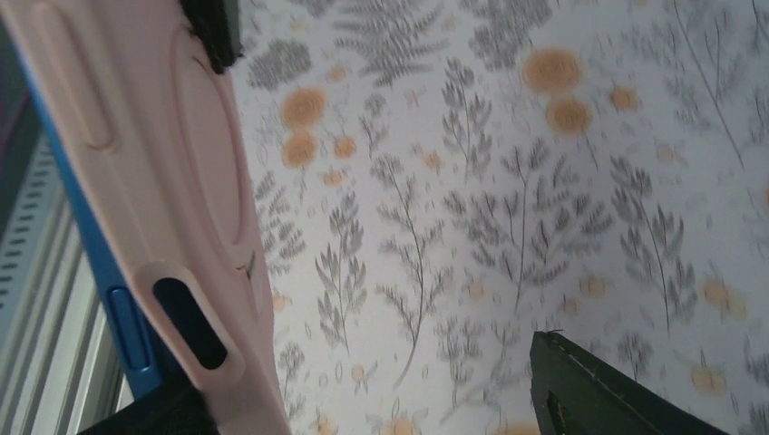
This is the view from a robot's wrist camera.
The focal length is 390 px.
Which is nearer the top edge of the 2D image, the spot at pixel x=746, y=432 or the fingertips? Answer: The fingertips
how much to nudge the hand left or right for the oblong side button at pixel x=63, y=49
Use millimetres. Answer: Left: 42 millimetres
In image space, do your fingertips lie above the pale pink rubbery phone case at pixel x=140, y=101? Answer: No
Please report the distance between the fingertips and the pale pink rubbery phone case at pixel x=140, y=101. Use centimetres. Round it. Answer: 7 centimetres
